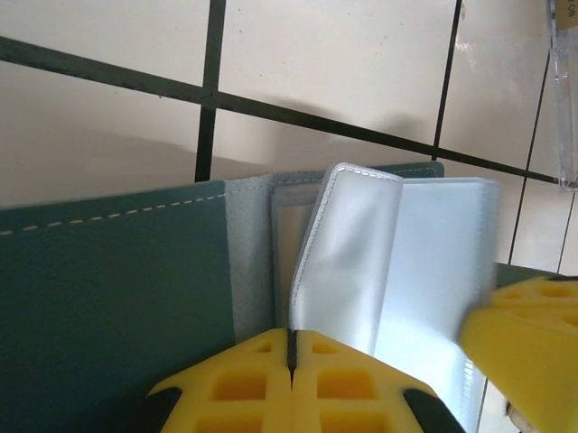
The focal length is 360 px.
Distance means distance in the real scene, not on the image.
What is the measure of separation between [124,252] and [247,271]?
0.03 meters

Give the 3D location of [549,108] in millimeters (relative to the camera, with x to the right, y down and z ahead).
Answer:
(156, -65, 210)

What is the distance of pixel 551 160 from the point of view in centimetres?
22.5

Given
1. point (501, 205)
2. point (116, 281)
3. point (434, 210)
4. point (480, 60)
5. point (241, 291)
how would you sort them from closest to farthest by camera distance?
point (116, 281), point (241, 291), point (434, 210), point (480, 60), point (501, 205)

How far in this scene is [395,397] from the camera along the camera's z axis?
61 millimetres

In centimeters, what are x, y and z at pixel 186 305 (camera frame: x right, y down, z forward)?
(-2.0, 1.7, 7.1)

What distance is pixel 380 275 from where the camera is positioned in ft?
0.34

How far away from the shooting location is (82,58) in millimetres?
67

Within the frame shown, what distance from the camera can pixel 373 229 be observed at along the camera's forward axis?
95mm

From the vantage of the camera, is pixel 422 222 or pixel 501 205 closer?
pixel 422 222

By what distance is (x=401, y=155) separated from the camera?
13.2 centimetres

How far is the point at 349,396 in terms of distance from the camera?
0.07 m

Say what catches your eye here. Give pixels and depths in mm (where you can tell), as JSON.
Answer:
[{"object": "pale cream rectangle", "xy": [285, 236], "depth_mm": 90}, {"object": "clear sleeve", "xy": [347, 262]}]

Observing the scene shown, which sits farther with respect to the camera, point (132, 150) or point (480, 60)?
point (480, 60)

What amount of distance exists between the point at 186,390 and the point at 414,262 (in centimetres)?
7.6

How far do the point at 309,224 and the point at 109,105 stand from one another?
0.05 m

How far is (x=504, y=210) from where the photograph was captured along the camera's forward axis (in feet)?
0.64

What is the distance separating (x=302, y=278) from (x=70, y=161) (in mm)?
56
